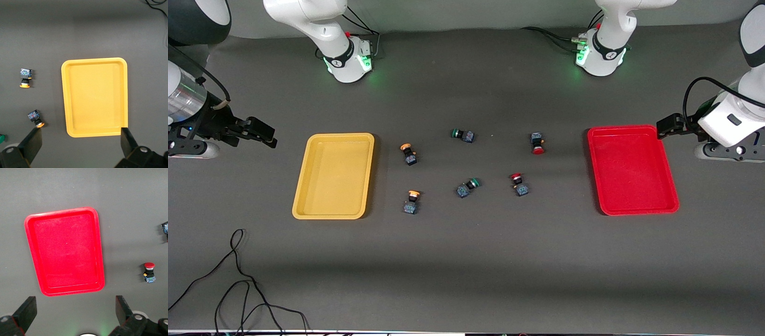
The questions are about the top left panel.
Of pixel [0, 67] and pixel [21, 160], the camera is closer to pixel [21, 160].
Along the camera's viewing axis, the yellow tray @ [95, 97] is 58.9 cm out.
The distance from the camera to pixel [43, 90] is 59.7 cm.
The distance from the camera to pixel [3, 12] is 55.6 cm.
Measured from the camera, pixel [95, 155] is 63.4 cm away.
